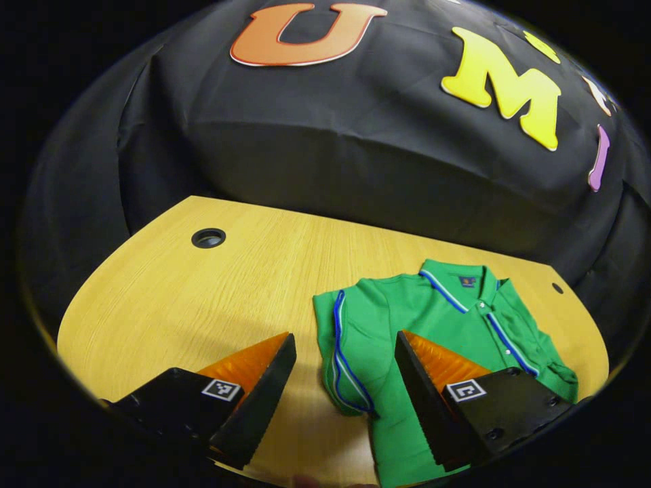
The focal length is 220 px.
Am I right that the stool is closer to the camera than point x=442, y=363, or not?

I don't see a stool.

Measured from the camera, is point x=401, y=381 farther than point x=479, y=223?

no

